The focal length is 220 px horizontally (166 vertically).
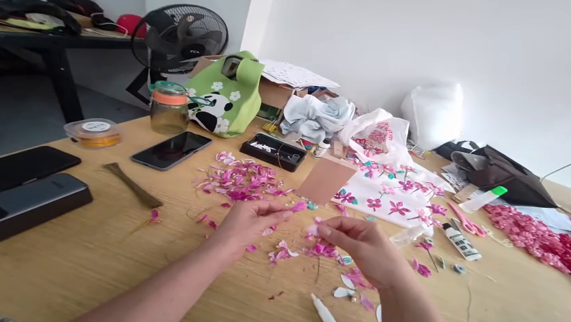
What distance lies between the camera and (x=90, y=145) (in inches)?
18.95

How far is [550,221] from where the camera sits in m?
0.730

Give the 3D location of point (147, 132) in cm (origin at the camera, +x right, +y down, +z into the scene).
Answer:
(-33.2, -9.5, 55.3)

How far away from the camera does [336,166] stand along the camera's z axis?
41.1cm

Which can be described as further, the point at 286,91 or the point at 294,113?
the point at 294,113

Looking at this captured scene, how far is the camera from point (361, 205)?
0.510 meters

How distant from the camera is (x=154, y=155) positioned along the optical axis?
66.2 centimetres

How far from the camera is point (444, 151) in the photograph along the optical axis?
100.0 centimetres

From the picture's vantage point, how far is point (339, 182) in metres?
0.441

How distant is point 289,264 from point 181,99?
19.42 inches

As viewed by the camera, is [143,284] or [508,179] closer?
[143,284]

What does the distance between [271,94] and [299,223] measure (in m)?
0.494

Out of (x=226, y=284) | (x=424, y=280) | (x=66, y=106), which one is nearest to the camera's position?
(x=226, y=284)

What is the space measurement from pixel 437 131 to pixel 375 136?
1.508 ft

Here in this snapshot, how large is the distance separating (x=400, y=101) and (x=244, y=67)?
3.064 ft

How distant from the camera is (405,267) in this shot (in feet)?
0.778

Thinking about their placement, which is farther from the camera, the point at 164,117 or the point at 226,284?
the point at 164,117

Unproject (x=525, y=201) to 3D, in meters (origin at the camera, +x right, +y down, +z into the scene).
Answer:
(0.850, 0.193, 0.700)

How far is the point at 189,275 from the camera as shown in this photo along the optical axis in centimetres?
25.6

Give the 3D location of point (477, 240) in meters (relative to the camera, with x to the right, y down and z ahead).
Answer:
(0.494, 0.271, 0.533)

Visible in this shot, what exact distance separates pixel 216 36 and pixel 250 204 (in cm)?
104.4

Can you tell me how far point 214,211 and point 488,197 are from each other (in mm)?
759

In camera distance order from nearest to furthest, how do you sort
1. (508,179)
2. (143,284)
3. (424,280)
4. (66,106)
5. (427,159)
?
(143,284) → (424,280) → (508,179) → (427,159) → (66,106)
